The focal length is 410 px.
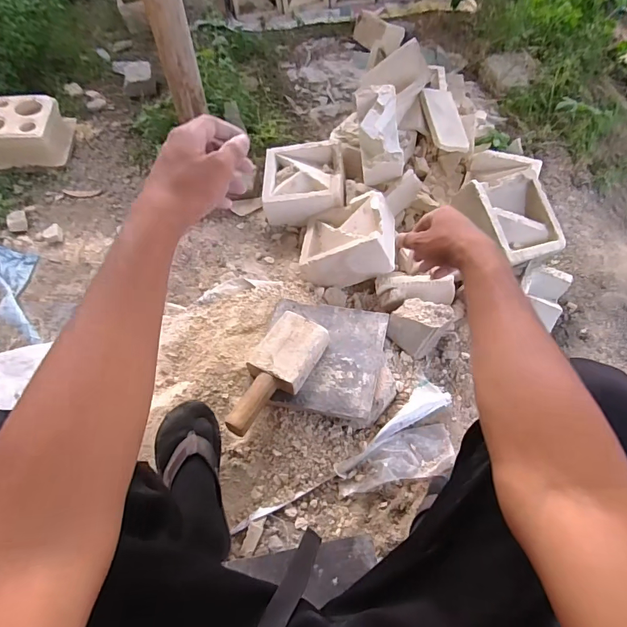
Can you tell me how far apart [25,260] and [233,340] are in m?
0.653

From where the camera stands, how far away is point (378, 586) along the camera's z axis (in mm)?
402

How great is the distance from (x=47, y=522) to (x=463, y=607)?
0.325 m

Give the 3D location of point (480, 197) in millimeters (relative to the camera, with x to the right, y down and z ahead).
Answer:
(361, -241, 878)

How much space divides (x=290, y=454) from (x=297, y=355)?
184 millimetres

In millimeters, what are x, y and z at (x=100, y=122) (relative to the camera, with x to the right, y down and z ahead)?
(-717, -635, 1514)

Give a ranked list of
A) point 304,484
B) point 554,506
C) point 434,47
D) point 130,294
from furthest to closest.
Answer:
1. point 434,47
2. point 304,484
3. point 130,294
4. point 554,506

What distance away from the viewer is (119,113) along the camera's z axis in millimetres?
1552

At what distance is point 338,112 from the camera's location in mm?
1457

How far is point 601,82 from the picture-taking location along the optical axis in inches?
61.67

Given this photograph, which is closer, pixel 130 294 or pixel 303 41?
pixel 130 294

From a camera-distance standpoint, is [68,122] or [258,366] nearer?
[258,366]

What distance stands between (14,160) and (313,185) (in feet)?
3.145

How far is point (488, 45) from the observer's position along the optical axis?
60.45 inches

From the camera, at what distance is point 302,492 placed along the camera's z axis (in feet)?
2.360

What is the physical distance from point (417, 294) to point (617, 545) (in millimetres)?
710

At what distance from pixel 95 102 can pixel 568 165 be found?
158.8 cm

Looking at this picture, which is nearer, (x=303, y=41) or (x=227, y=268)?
(x=227, y=268)

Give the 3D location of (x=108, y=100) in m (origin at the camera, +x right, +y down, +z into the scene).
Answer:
(-0.726, -0.749, 1.602)

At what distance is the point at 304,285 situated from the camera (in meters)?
0.990

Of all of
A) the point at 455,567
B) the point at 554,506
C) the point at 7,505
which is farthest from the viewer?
the point at 455,567

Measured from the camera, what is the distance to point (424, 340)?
84.3 centimetres

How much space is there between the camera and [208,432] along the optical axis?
27.26 inches
